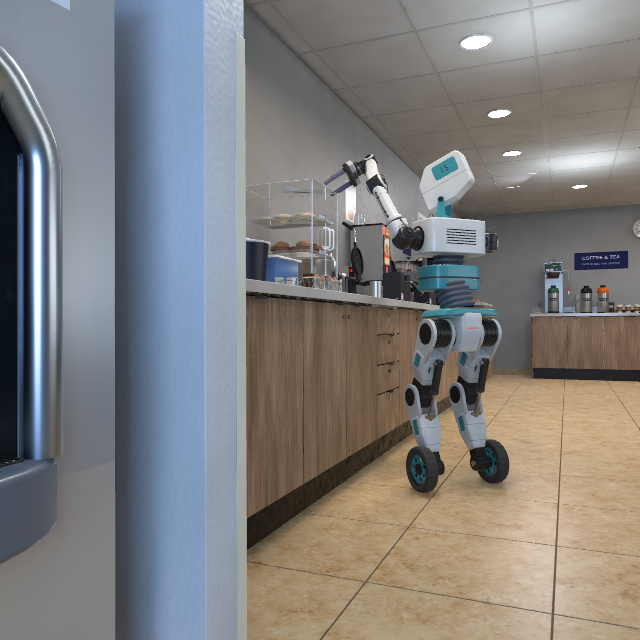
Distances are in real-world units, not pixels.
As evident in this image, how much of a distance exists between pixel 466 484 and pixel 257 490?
130.6 cm

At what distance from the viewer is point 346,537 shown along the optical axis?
2.144 metres

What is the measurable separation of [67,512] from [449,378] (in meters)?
4.513

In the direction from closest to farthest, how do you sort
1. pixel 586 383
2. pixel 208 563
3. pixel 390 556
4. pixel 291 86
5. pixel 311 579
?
pixel 208 563 < pixel 311 579 < pixel 390 556 < pixel 291 86 < pixel 586 383

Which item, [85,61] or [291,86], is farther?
[291,86]

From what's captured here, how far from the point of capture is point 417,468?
2713 mm

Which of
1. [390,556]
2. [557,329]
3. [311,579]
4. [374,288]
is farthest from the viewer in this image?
[557,329]

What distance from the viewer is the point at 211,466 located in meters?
1.081

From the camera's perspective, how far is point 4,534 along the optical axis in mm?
665

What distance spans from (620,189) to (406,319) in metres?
5.170

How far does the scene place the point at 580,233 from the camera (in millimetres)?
8617

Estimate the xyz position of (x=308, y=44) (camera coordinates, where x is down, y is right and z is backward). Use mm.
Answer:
(-1652, -69, -3552)

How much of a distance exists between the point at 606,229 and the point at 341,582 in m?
8.109

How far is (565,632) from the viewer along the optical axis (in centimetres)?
147.8

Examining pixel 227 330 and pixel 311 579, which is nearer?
pixel 227 330

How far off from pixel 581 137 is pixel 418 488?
4072mm

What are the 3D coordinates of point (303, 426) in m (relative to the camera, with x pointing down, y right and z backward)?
(0.410, -0.064, -2.280)

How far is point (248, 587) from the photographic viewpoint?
1739 millimetres

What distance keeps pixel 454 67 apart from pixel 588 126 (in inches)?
72.25

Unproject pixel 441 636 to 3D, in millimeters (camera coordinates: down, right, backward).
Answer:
(781, 300, -1461)

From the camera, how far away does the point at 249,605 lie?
5.339ft

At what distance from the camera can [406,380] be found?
373.6 cm

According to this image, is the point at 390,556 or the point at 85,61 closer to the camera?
the point at 85,61
